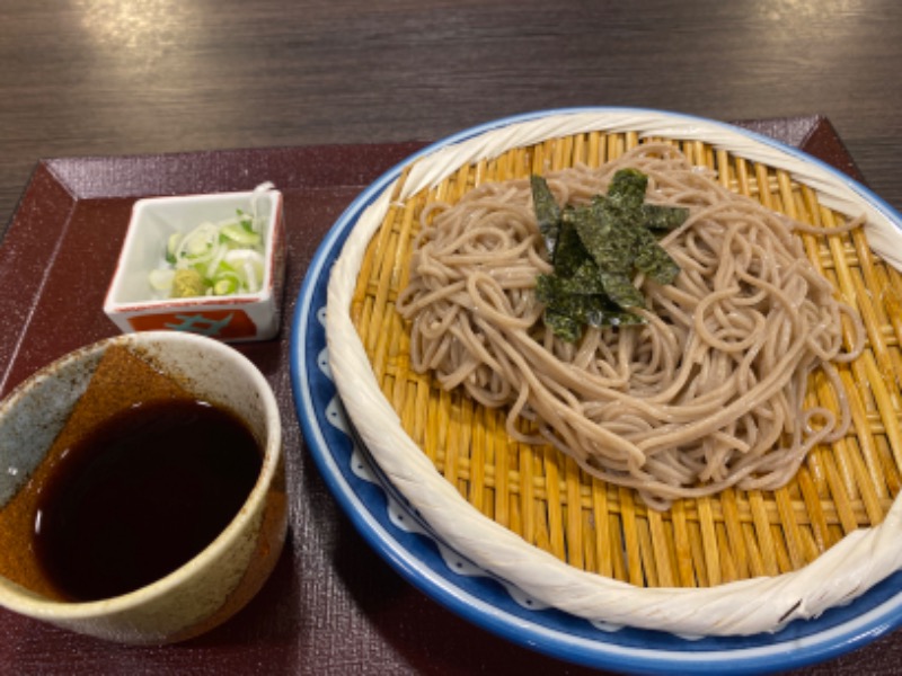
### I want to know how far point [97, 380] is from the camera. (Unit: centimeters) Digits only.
25

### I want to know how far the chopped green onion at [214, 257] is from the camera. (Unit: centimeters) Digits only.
33

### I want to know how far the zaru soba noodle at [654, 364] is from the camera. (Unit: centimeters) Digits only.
28

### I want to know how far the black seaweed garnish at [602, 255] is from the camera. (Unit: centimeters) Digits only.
27

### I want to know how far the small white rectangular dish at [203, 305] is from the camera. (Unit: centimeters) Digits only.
30

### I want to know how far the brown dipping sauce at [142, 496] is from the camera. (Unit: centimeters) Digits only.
25

